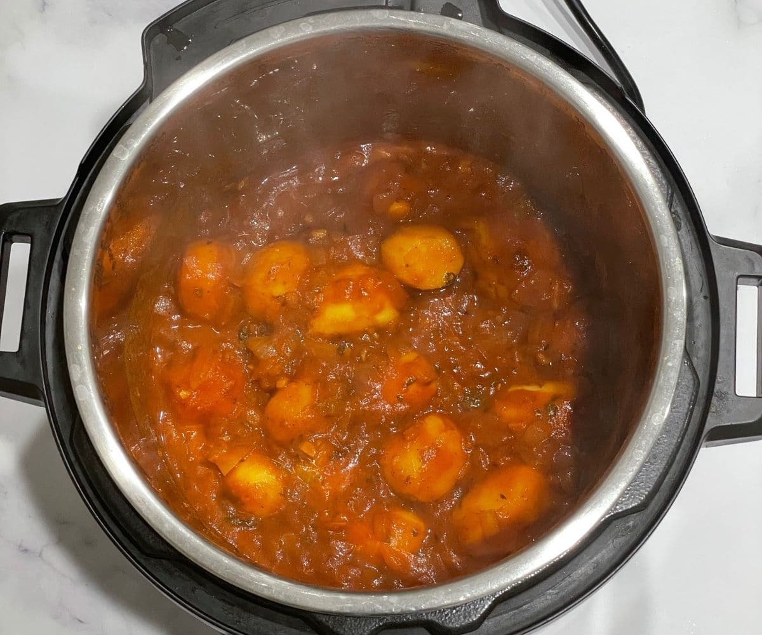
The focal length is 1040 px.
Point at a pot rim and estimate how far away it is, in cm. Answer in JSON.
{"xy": [461, 585], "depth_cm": 37.2}
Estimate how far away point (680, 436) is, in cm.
40.4
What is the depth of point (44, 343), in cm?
39.8
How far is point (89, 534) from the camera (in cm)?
48.5
